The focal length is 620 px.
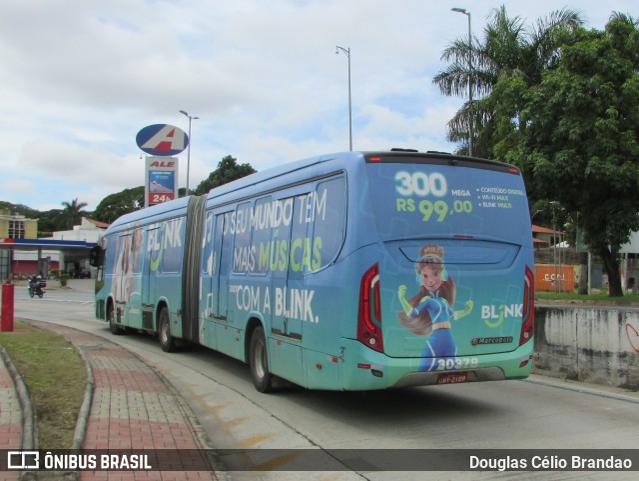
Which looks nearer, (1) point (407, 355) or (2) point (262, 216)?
(1) point (407, 355)

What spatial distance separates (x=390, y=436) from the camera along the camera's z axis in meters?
6.62

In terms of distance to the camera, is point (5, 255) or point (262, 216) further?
point (5, 255)

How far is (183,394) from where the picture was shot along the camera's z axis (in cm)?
902

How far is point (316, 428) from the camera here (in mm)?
6969

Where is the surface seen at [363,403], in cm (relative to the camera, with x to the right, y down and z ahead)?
(59, 217, 821)

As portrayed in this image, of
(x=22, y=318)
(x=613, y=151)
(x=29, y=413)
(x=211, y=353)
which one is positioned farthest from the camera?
(x=22, y=318)

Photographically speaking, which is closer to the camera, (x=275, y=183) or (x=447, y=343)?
(x=447, y=343)

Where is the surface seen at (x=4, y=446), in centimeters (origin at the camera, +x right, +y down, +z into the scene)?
(-283, 185, 554)

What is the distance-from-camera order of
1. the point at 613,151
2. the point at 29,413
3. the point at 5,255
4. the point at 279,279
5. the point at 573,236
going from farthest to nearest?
the point at 5,255 > the point at 573,236 > the point at 613,151 > the point at 279,279 > the point at 29,413

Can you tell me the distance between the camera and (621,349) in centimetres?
919

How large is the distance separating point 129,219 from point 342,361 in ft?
36.3

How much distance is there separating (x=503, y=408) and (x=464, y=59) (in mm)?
22736

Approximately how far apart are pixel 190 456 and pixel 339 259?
2529mm

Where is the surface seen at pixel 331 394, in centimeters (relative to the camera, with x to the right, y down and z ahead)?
(18, 219, 877)

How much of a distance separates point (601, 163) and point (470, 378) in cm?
1288

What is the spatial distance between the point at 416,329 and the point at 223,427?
2.54 m

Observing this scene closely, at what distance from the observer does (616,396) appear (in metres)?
8.54

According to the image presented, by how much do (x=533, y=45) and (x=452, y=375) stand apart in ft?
72.6

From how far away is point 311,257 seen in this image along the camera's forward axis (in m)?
7.40

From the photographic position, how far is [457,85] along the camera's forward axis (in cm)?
2816

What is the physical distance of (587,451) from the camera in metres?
5.94

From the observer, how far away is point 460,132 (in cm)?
2897
